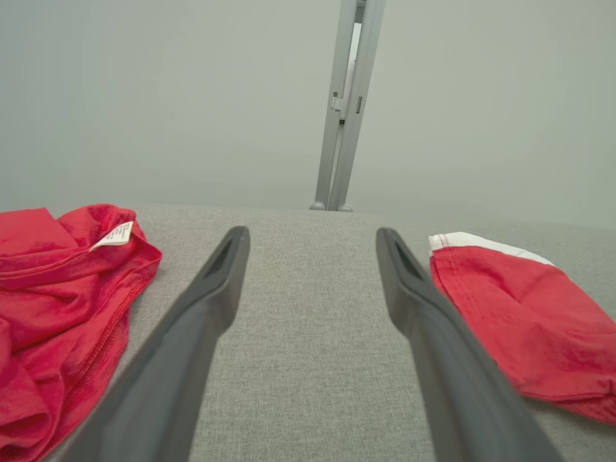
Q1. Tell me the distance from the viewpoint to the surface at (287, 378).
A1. around 22.3 centimetres

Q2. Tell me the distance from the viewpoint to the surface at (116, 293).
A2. around 24.3 centimetres

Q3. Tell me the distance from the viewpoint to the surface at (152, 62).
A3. around 59.0 centimetres

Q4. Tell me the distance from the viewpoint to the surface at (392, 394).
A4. around 22.3 centimetres

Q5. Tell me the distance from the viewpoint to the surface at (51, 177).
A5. around 67.5 centimetres

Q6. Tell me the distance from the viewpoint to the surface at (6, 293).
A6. around 21.4 centimetres

